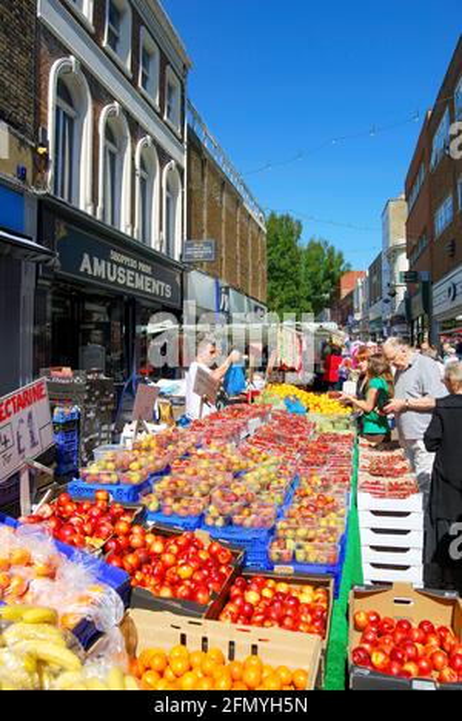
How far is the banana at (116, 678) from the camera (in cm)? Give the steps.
Edge pixels: (115, 666), (115, 690)
Actual size ~ 8.2 cm
Size in the image = 690 - 666 = 24 px
Focal length ~ 580 px
Distance from the camera = focal length * actual size / size in the image = 580 * 8.2 / 24 = 198.2 cm
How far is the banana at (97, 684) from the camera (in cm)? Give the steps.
Edge pixels: (85, 683), (106, 684)
Actual size ~ 6.9 cm
Size in the image = sqrt((106 - 85)**2 + (684 - 683)**2) = 21 px
Distance from the camera = focal length * actual size / size in the image = 580 * 6.9 / 21 = 190.6 cm
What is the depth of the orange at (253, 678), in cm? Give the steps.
Edge pixels: (251, 667), (251, 690)
Actual size ~ 9.6 cm
Size in the image = 690 - 667 = 23 px
Distance from the camera = focal length * actual size / size in the image = 580 * 9.6 / 23 = 242.1 cm
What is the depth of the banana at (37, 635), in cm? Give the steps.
Edge pixels: (0, 637), (65, 636)
Actual size ~ 23.9 cm
Size in the image = sqrt((65 - 0)**2 + (637 - 636)**2) = 65 px
Distance from the camera = focal length * actual size / size in the image = 580 * 23.9 / 65 = 213.3 cm
